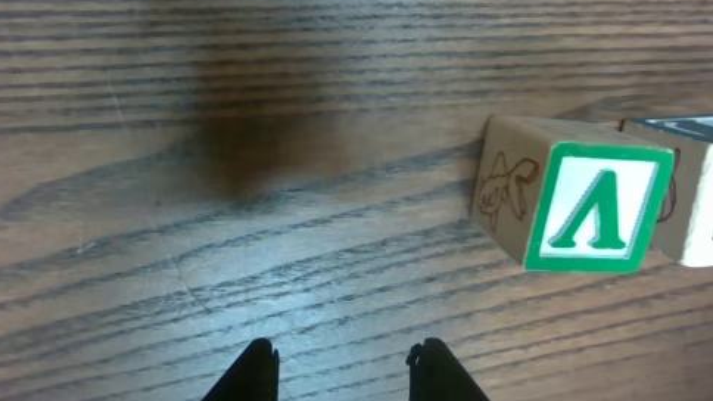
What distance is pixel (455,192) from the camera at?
Approx. 13.1 centimeters.

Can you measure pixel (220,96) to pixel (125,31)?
Approx. 2.5 centimeters.

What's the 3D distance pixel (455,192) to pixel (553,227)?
Approx. 3.2 centimeters.

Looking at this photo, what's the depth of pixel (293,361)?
Approx. 14.1 centimeters.

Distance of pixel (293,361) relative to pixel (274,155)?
Approx. 6.3 centimeters.

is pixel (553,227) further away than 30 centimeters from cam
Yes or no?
No.

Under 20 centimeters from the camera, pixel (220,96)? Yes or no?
Yes.

